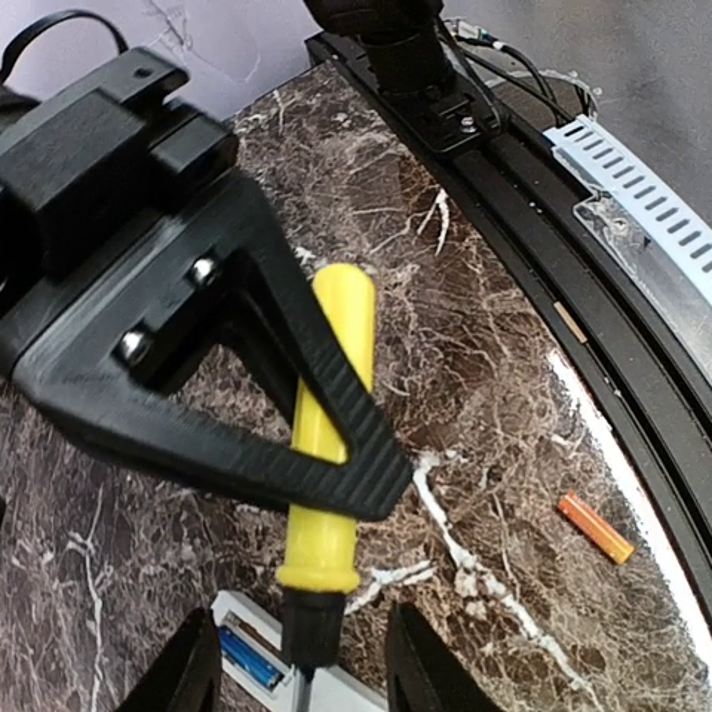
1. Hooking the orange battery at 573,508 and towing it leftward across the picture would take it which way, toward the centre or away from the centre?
toward the centre
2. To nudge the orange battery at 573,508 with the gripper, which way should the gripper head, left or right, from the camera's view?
right
